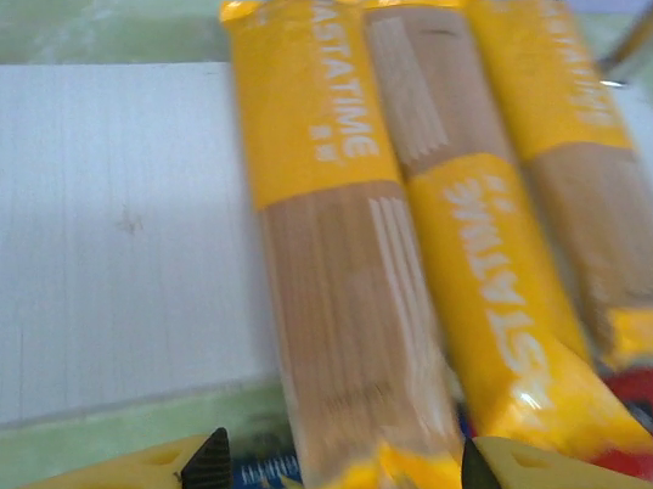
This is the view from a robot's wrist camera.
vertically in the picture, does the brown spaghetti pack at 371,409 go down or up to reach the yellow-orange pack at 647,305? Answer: up
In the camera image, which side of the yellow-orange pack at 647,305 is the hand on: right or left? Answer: left
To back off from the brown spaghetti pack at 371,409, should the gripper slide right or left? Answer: left
